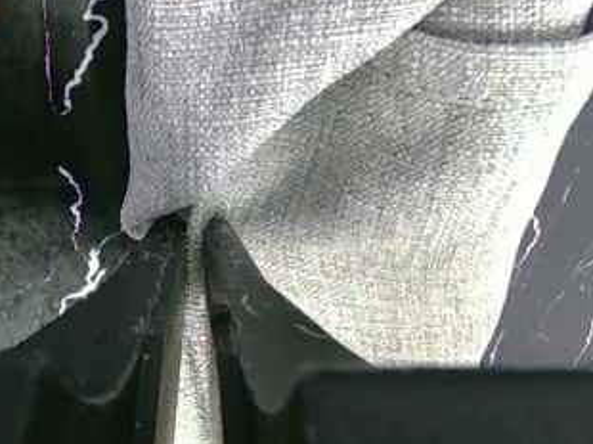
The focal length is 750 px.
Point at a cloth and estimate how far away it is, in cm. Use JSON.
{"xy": [373, 43], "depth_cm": 11.7}
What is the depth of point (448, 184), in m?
0.137
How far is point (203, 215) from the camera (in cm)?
13.4
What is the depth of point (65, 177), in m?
0.137
